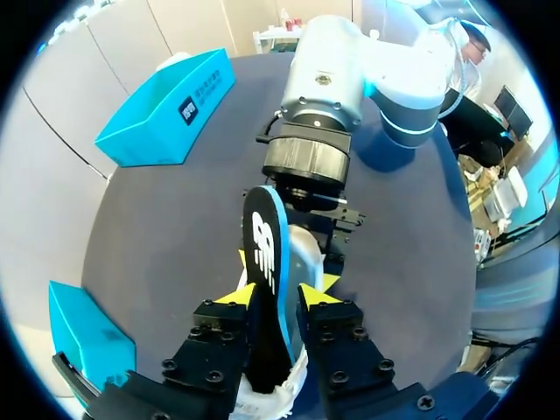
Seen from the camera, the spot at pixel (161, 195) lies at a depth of 13 inches.
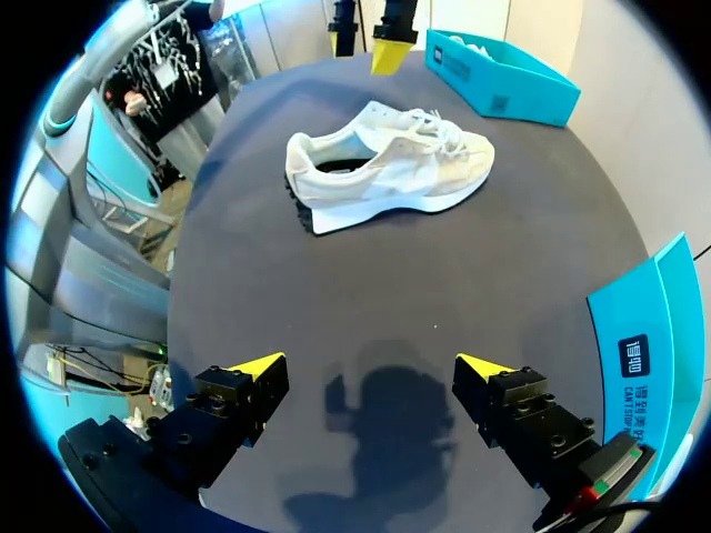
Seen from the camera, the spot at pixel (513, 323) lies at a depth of 9 inches.
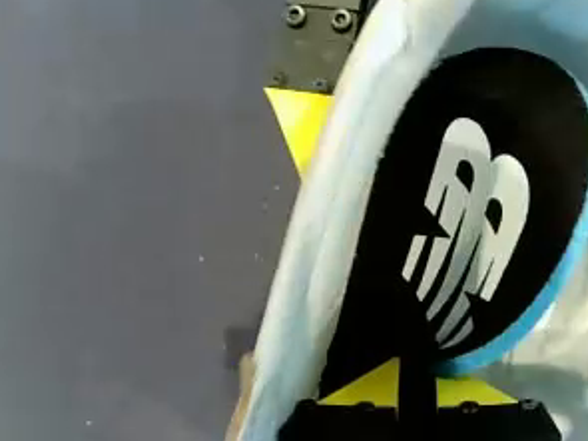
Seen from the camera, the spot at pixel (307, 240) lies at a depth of 3 inches.
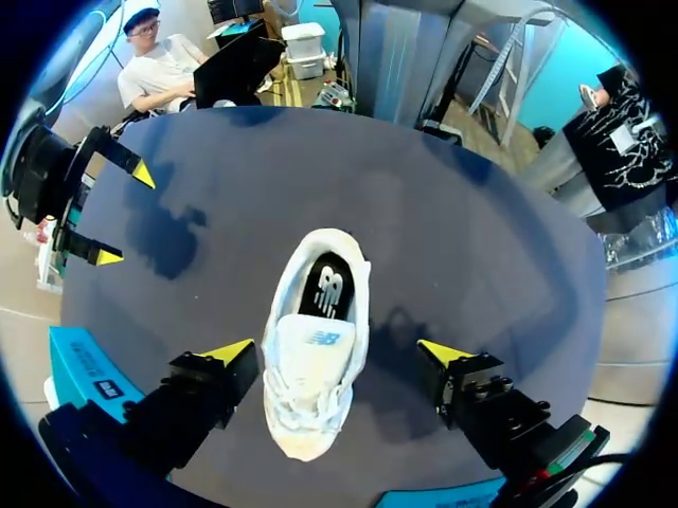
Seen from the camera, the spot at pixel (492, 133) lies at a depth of 52 inches.
